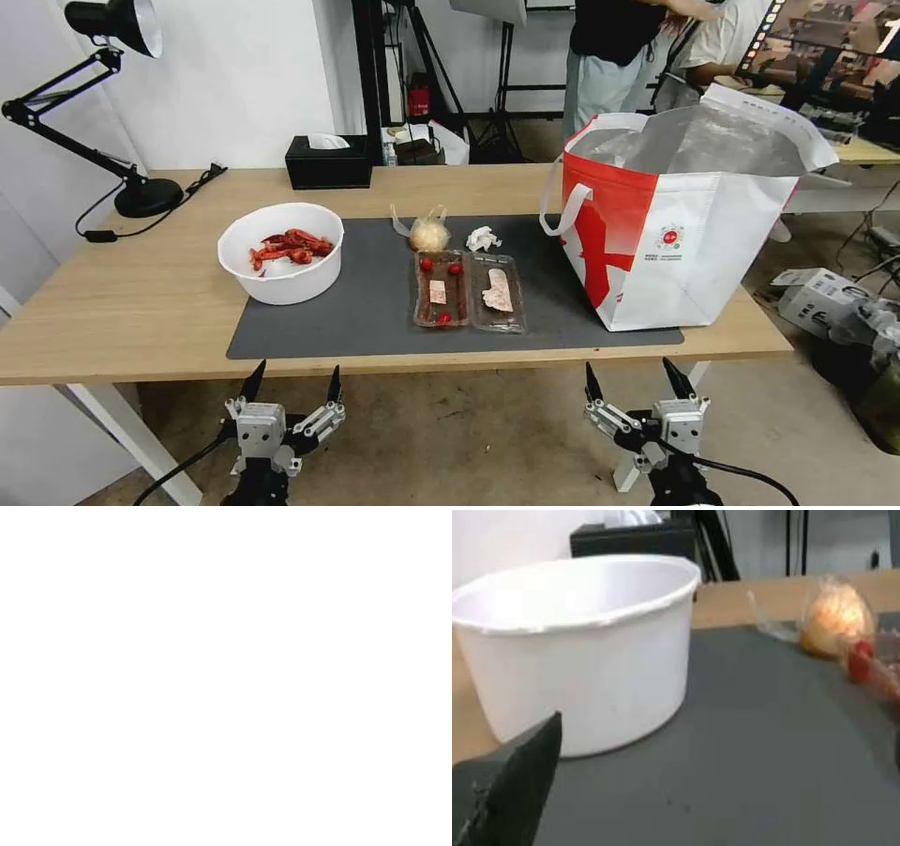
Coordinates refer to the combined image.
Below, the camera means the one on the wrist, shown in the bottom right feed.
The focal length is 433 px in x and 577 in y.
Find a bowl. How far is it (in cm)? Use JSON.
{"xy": [574, 646], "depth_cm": 31.1}
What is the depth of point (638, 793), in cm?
31.7
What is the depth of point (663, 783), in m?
0.325
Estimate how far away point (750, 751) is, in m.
0.349
